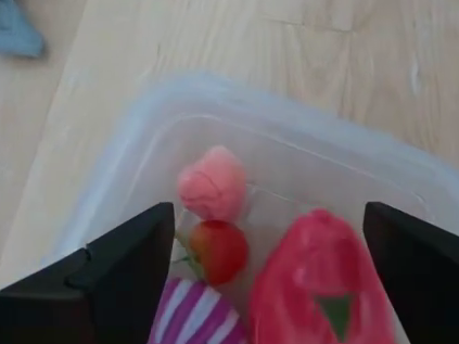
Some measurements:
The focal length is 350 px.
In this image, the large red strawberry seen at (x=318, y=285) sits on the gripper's right.
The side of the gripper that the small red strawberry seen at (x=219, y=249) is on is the left.
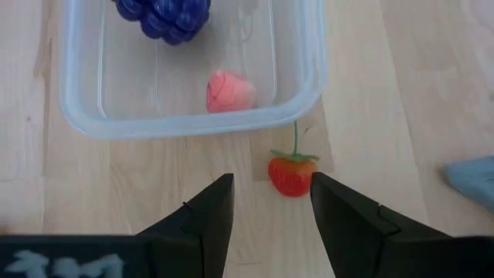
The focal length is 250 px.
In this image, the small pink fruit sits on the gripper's left.
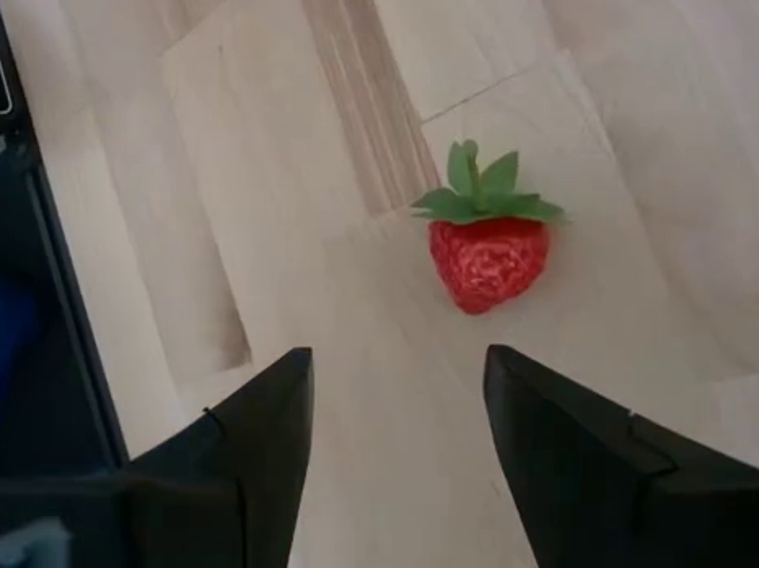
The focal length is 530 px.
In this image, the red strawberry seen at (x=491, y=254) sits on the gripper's right.
